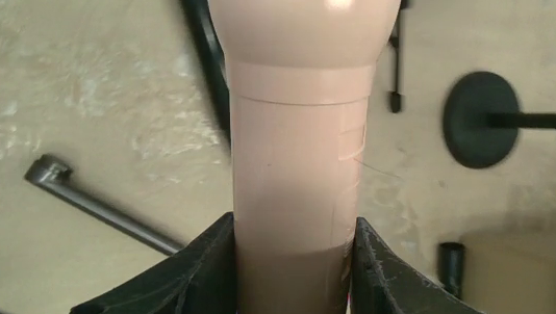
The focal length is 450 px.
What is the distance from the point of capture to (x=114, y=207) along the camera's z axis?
367mm

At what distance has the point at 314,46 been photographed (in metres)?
0.087

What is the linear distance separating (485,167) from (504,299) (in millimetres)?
145

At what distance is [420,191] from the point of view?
46.8cm

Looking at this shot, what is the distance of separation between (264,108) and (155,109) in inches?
11.53

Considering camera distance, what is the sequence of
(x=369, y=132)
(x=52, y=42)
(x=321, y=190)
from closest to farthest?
1. (x=321, y=190)
2. (x=52, y=42)
3. (x=369, y=132)

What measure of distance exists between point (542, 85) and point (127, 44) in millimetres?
472

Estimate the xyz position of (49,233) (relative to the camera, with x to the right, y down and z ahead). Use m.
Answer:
(-0.171, 0.058, 0.355)

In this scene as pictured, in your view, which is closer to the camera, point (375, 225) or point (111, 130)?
point (111, 130)

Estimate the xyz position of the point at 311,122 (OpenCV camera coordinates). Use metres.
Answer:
(0.008, -0.008, 0.097)

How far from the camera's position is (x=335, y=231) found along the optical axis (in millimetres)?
111

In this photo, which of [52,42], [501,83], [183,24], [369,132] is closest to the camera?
[52,42]

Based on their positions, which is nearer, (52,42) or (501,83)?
(52,42)

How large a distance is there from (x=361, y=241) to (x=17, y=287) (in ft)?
1.074

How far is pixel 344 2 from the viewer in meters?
0.083

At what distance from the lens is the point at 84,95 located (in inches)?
13.97

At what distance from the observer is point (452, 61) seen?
0.470 m

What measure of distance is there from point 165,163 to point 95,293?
0.378 ft

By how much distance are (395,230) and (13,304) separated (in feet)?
1.111

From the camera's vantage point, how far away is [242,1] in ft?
0.281

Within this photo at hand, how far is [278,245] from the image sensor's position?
11.0 centimetres

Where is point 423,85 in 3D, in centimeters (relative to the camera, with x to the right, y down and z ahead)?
(15.4, -7.5, 45.9)

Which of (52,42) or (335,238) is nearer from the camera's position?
(335,238)
